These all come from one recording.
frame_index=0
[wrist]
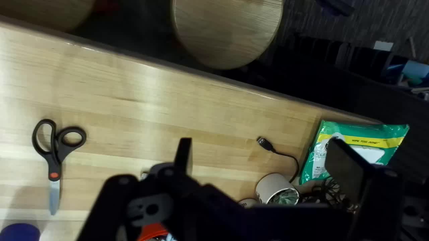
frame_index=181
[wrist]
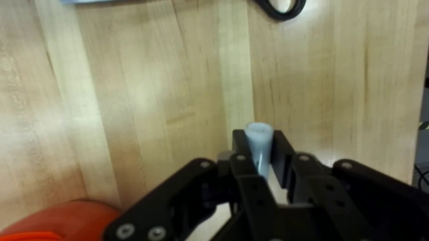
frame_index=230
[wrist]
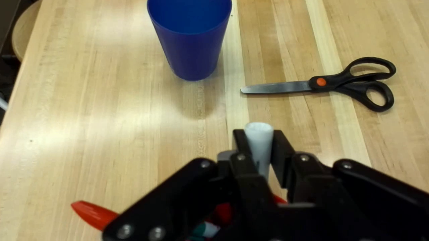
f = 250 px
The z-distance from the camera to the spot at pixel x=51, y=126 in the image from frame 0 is 15 inches.
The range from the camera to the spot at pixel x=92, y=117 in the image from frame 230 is 12 inches.
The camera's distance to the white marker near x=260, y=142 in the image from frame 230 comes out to 6 inches.
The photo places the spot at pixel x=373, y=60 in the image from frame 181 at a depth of 9 inches.
